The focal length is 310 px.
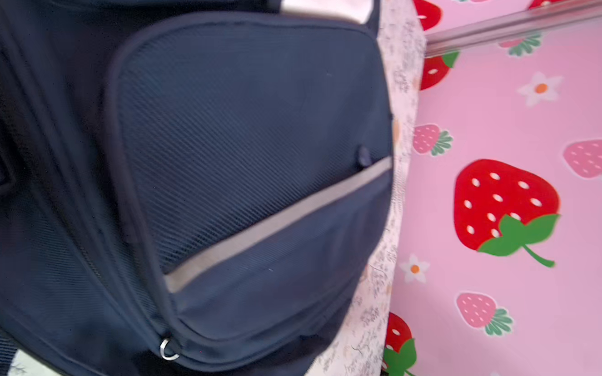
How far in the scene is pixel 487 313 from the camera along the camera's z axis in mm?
650

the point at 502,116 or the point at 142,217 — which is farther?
the point at 502,116

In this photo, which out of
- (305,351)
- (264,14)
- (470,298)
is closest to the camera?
(264,14)

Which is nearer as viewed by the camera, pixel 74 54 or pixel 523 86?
pixel 74 54

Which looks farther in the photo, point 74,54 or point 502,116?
point 502,116

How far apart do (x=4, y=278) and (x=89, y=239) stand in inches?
1.16

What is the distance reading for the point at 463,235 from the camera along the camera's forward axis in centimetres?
70.0

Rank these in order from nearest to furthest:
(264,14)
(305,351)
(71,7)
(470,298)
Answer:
(71,7), (264,14), (305,351), (470,298)

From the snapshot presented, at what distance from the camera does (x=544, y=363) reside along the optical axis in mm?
596

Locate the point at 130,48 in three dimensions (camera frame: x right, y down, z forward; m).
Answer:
(-0.064, -0.048, 0.110)

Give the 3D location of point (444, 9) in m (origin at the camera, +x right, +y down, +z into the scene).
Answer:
(0.276, -0.329, 0.709)

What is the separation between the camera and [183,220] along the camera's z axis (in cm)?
13.4

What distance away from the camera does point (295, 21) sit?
7.14 inches

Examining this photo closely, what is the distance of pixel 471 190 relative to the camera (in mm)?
710

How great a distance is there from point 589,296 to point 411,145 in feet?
1.256

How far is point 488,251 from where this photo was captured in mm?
672

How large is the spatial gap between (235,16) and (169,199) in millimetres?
87

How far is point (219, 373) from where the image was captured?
166mm

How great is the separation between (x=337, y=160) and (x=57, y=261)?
17.7 cm

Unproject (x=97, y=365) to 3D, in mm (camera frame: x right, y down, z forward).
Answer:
(-90, 73, 116)

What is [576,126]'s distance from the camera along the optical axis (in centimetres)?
65.2

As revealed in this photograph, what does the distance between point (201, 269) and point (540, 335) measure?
70.2 cm

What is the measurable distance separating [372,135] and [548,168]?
55.7cm
